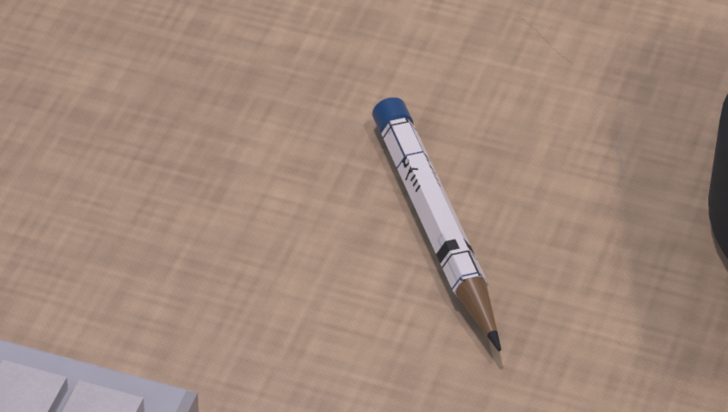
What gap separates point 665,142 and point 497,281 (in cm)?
6.8

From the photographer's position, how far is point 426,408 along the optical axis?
0.637 m

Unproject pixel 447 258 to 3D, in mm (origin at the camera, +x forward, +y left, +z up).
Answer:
(661, -21, -13)

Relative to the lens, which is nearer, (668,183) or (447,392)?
(447,392)

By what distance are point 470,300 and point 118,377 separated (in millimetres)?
89

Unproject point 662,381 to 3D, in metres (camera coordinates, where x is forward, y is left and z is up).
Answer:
(0.643, -0.071, -0.042)

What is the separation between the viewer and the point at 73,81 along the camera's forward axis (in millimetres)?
715

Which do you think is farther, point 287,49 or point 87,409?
point 287,49

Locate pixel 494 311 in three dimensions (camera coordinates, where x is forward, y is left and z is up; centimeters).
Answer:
(65.9, -3.2, -2.6)

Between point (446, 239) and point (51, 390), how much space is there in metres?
0.109

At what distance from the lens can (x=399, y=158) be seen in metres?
0.687

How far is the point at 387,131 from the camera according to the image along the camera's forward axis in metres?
0.693

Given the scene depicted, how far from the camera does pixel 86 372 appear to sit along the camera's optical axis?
62.5 centimetres

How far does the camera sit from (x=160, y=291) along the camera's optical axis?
662 mm

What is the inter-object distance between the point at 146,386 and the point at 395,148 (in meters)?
0.105

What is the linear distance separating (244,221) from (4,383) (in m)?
0.089

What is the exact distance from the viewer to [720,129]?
0.660m

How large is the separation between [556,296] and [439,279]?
2.9 cm

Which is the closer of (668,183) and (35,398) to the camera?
(35,398)

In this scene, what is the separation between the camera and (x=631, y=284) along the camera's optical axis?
0.666 metres

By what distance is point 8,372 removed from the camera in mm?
621
